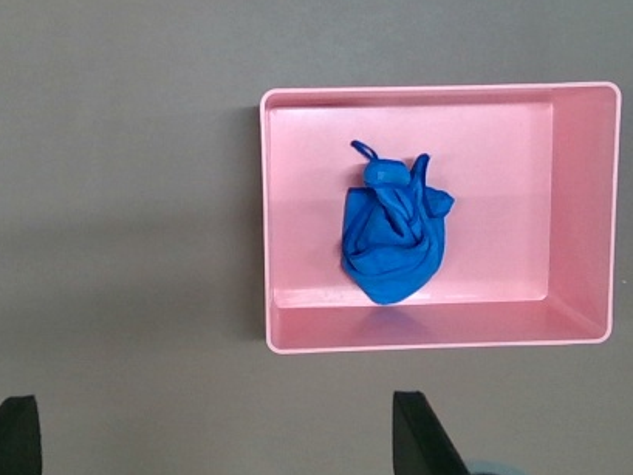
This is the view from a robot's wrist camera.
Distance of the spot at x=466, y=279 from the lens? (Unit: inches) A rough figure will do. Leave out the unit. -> 26
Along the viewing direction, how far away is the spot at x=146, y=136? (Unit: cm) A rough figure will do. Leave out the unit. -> 60
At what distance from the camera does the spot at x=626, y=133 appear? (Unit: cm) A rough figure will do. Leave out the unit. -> 66
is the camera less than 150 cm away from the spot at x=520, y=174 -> Yes.
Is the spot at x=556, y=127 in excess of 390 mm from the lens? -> Yes.
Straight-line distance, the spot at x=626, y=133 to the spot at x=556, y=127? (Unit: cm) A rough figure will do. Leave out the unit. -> 8
